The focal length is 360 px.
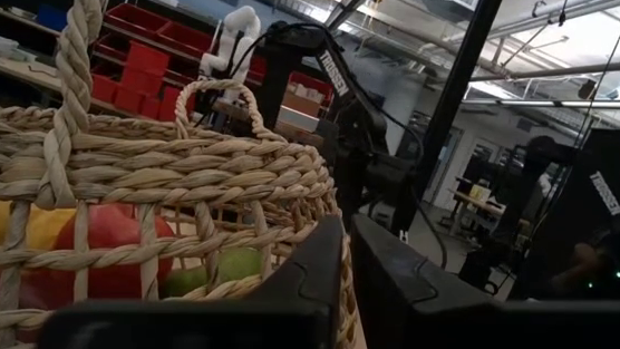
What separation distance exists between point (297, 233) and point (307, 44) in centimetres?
54.7

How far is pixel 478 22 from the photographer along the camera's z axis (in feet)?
2.418

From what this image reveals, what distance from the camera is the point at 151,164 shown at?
164 millimetres

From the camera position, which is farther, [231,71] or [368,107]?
[231,71]

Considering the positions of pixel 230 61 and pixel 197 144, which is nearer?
pixel 197 144

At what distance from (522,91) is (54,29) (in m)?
6.132

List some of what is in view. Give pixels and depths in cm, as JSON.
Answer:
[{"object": "basket", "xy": [160, 180], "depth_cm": 16.2}]

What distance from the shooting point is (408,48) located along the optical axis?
4995 mm

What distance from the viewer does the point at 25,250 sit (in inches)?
5.58

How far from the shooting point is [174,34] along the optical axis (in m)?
4.701

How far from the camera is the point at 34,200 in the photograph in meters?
0.145

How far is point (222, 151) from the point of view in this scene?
0.181 meters

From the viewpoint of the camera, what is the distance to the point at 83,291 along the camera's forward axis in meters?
0.145

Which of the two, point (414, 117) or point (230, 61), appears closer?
point (230, 61)

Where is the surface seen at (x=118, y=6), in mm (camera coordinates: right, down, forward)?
(-2501, -2204, 4724)

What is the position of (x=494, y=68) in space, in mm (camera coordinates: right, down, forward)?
(2545, -1459, 4878)

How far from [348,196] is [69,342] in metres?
0.579

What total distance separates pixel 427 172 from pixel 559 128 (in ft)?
16.905
